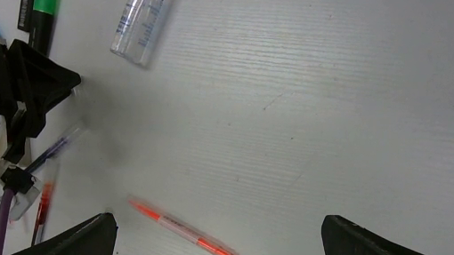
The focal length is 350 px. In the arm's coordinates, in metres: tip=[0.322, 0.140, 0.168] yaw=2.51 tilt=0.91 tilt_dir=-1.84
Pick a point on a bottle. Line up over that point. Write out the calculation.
Bottle: at (140, 27)
Where the gripper would land: (301, 192)
Gap right in the picture ~ -0.149 m
Gap up in the picture ~ 0.159 m
Picture right, in the arm's axes = (cos(yaw), sin(yaw)) = (cos(2.51), sin(2.51)) = (-0.807, 0.590)
Picture up, in the arm's axes = (-sin(yaw), cos(yaw)) = (-0.590, -0.807)
Move = gap right * picture right + gap up * picture up = -0.149 * (-0.807, 0.590) + 0.159 * (-0.590, -0.807) = (0.026, -0.216) m
Goal = tip + move = (0.322, 0.140) + (0.026, -0.216) = (0.348, -0.076) m
Length of the move = sqrt(0.026**2 + (-0.216)**2) = 0.218 m
Lined up already (within 0.02 m)? 0.218 >= 0.02, so no
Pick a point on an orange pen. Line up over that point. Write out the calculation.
Orange pen: at (165, 220)
Where the gripper would land: (301, 192)
Gap right in the picture ~ -0.137 m
Gap up in the picture ~ -0.032 m
Picture right, in the arm's axes = (cos(yaw), sin(yaw)) = (cos(2.51), sin(2.51)) = (-0.807, 0.590)
Picture up, in the arm's axes = (-sin(yaw), cos(yaw)) = (-0.590, -0.807)
Move = gap right * picture right + gap up * picture up = -0.137 * (-0.807, 0.590) + (-0.032) * (-0.590, -0.807) = (0.129, -0.055) m
Goal = tip + move = (0.322, 0.140) + (0.129, -0.055) = (0.451, 0.085) m
Length of the move = sqrt(0.129**2 + (-0.055)**2) = 0.140 m
Lined up already (within 0.02 m)? 0.140 >= 0.02, so no
